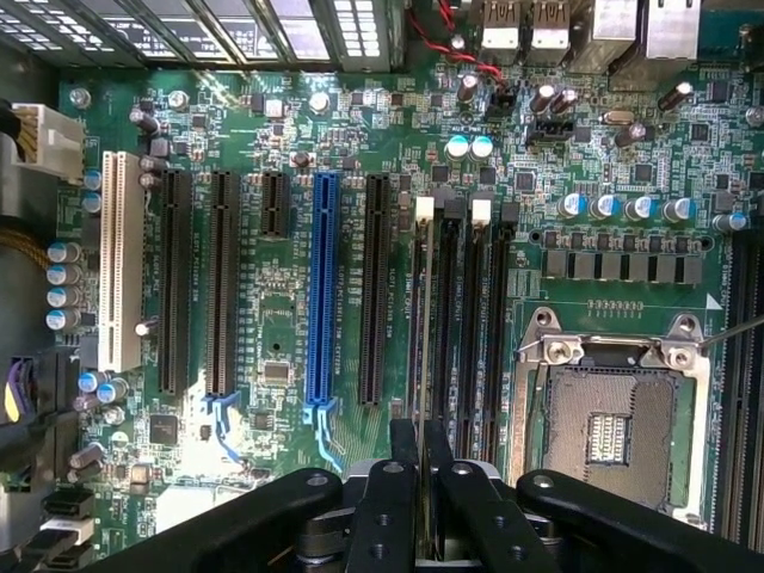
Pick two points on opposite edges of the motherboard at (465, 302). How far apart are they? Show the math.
Real span ≈ 26.8 cm
Endpoints: (55, 314), (729, 295)
Span in pixels = sqrt((729 - 55)^2 + (314 - 295)^2) = 674 px
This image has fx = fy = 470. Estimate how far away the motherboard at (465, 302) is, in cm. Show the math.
Depth = focal length * real span / span in pixels = 470 * 26.8 / 674 = 18.7 cm
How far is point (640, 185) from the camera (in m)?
0.183
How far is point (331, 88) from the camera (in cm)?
18.8
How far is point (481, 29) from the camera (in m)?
0.170
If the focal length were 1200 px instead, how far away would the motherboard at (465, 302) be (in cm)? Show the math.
Depth = focal length * real span / span in pixels = 1200 * 26.8 / 674 = 47.7 cm
